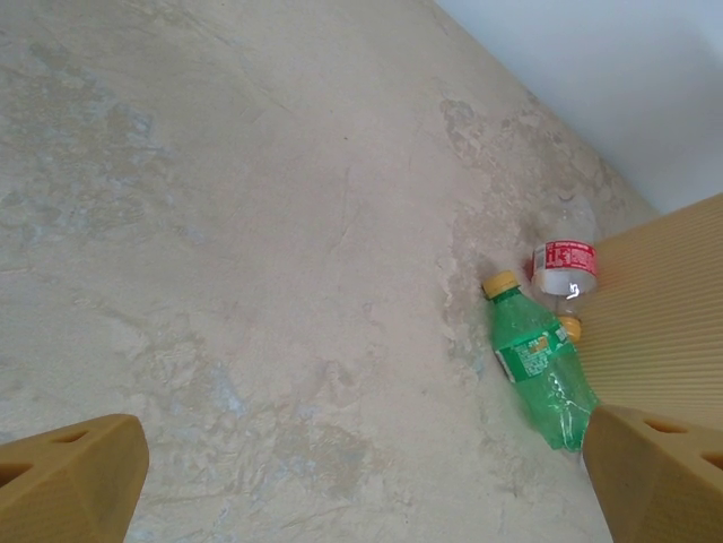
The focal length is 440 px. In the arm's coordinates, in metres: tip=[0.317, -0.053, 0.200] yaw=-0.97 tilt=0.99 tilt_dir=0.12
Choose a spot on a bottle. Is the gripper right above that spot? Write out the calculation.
Bottle: pixel (536, 353)
Where the gripper would land: (158, 436)
Gap right in the image ≈ 0.279 m
Gap up in the image ≈ 0.069 m
Image right, in the arm's axes = (cos(yaw), sin(yaw)) = (cos(-0.97), sin(-0.97)) = (0.565, -0.825)
Image up, in the arm's axes = (-sin(yaw), cos(yaw)) = (0.825, 0.565)
Move = gap right * image right + gap up * image up = 0.279 * (0.565, -0.825) + 0.069 * (0.825, 0.565) = (0.215, -0.191) m
Goal = tip + move = (0.317, -0.053) + (0.215, -0.191) = (0.532, -0.244) m
Distance to move = sqrt(0.215^2 + (-0.191)^2) = 0.288 m
Lined up (within 0.02 m)? 0.288 >= 0.02, so no
